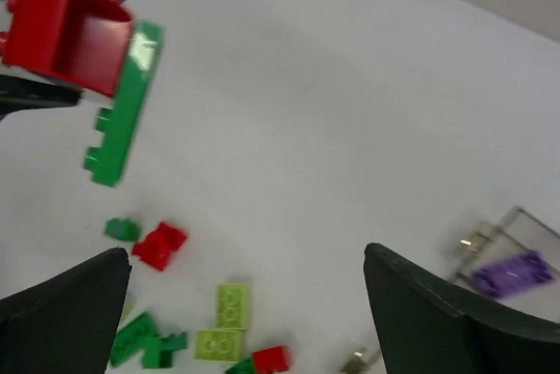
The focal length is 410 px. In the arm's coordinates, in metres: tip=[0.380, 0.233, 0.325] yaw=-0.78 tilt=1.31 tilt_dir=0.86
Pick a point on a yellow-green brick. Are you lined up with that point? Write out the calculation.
Yellow-green brick: pixel (231, 294)
Where the gripper would land if lowered vertically: (328, 338)
Error right in the picture ~ -0.098 m
Error up in the picture ~ 0.046 m
Picture right, in the arm's axes = (cos(yaw), sin(yaw)) = (cos(-0.78), sin(-0.78)) = (0.711, -0.703)
Picture up, in the arm's axes = (-sin(yaw), cos(yaw)) = (0.703, 0.711)
Move = error right * picture right + error up * picture up = -0.098 * (0.711, -0.703) + 0.046 * (0.703, 0.711) = (-0.037, 0.102) m
Target = tip + move = (0.380, 0.233) + (-0.037, 0.102) = (0.343, 0.335) m
Length of the move = sqrt((-0.037)**2 + 0.102**2) = 0.109 m
Lined up (within 0.02 m)? 0.109 >= 0.02, so no
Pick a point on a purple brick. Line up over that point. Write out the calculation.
Purple brick: pixel (519, 274)
Where the gripper would land if lowered vertically: (328, 338)
Error right in the picture ~ 0.178 m
Error up in the picture ~ 0.046 m
Picture right, in the arm's axes = (cos(yaw), sin(yaw)) = (cos(-0.78), sin(-0.78)) = (0.711, -0.703)
Picture up, in the arm's axes = (-sin(yaw), cos(yaw)) = (0.703, 0.711)
Move = error right * picture right + error up * picture up = 0.178 * (0.711, -0.703) + 0.046 * (0.703, 0.711) = (0.159, -0.092) m
Target = tip + move = (0.380, 0.233) + (0.159, -0.092) = (0.539, 0.141) m
Length of the move = sqrt(0.159**2 + (-0.092)**2) = 0.184 m
Lined up to begin with (within 0.02 m)? 0.184 >= 0.02, so no
